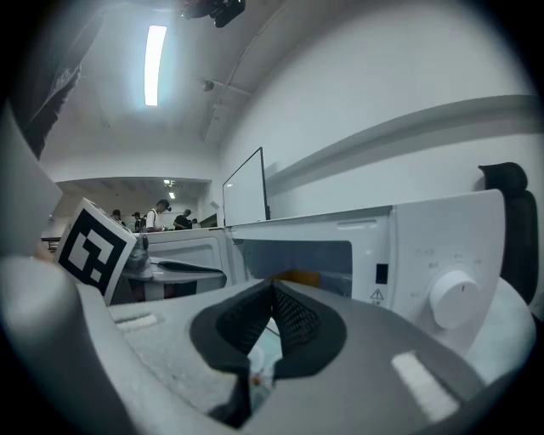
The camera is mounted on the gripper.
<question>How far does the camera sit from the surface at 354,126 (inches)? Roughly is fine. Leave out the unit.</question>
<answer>24</answer>
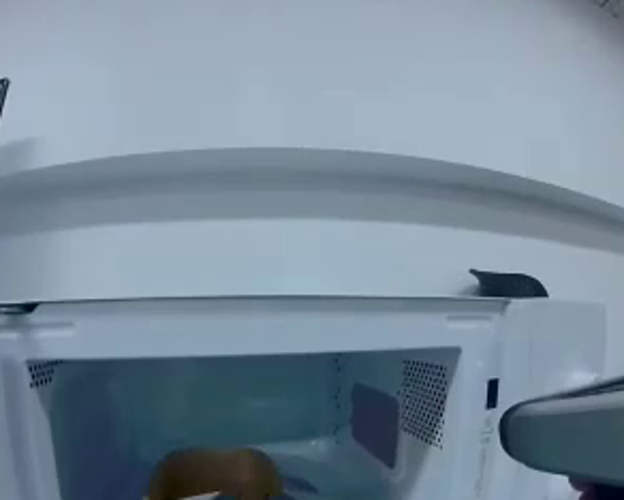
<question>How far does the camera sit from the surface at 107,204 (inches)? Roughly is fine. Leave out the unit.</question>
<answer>38</answer>
